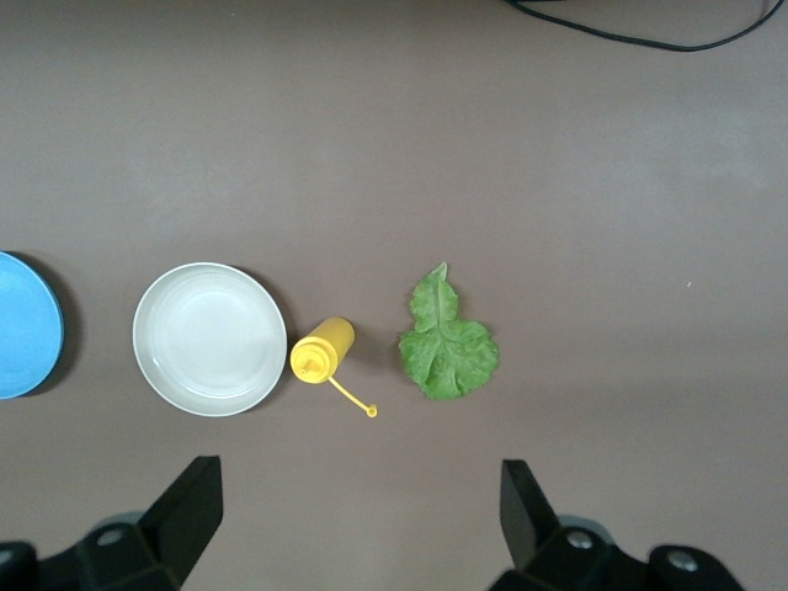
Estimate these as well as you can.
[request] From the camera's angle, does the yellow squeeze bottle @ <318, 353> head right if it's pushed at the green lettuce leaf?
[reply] yes
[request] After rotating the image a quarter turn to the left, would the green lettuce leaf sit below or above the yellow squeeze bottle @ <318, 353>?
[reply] above
